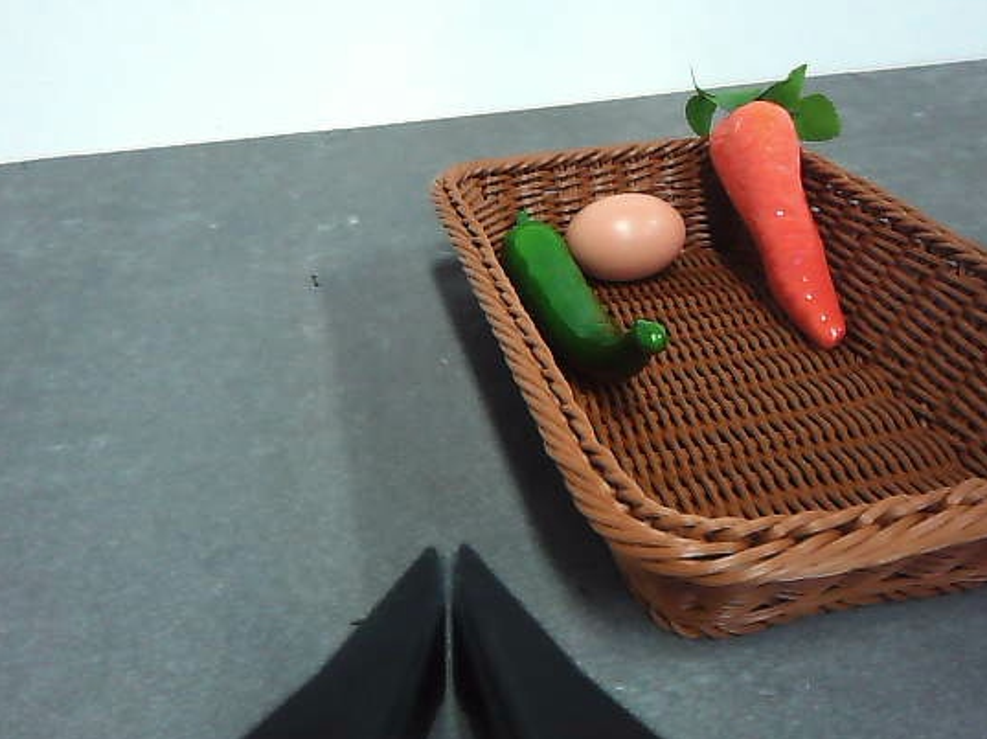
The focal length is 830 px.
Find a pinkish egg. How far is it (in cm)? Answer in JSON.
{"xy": [625, 238], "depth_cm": 40.5}
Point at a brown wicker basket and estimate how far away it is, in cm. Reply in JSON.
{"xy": [804, 478], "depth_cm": 30.1}
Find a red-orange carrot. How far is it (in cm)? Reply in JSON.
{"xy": [776, 210], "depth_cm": 38.8}
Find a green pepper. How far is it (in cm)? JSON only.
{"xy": [568, 302], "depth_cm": 36.0}
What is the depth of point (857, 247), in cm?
37.5
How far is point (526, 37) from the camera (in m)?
0.71
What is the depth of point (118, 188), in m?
0.62
